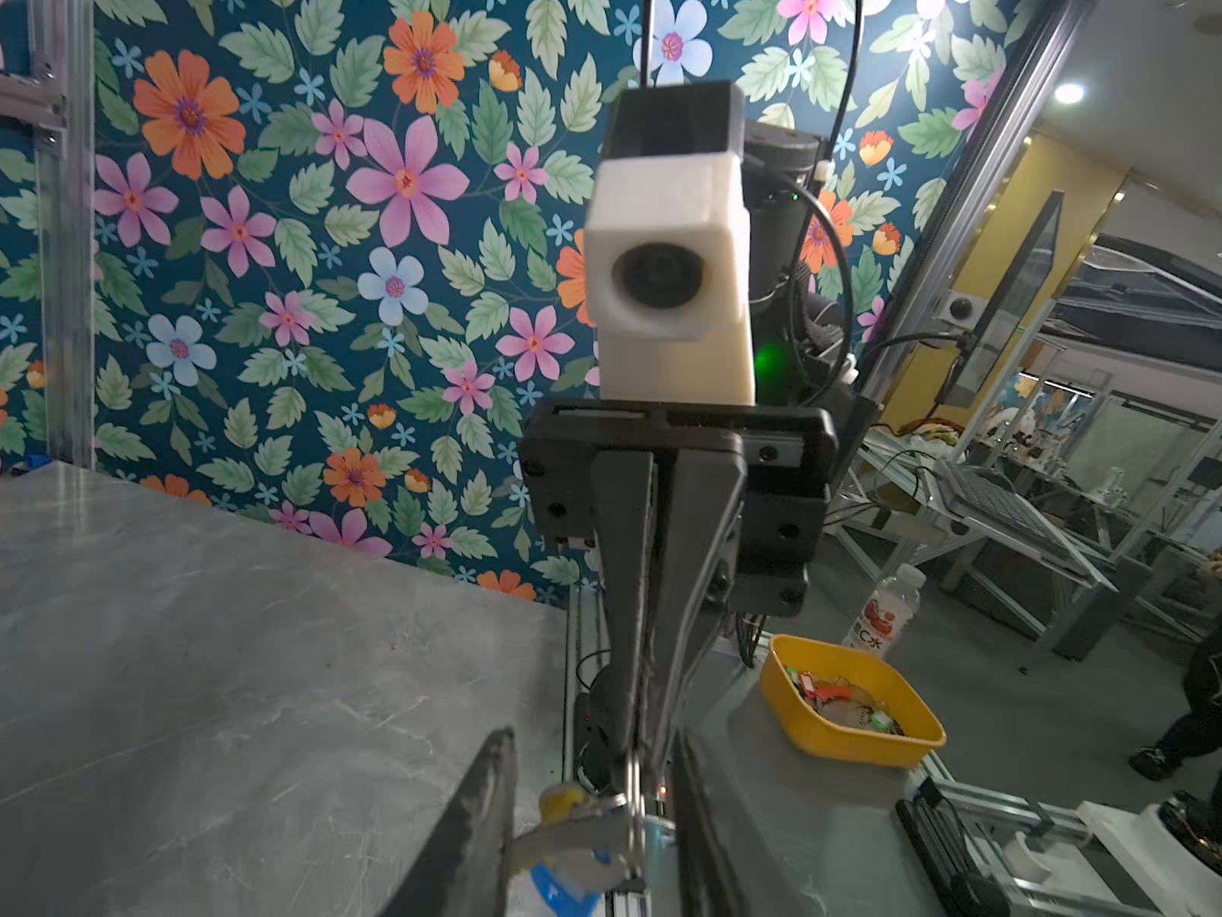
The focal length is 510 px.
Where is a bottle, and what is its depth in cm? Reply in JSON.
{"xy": [890, 609], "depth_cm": 85.2}
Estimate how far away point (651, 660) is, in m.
0.131
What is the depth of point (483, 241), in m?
0.650
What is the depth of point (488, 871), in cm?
7.3
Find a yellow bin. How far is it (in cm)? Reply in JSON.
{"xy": [819, 737], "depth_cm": 66.3}
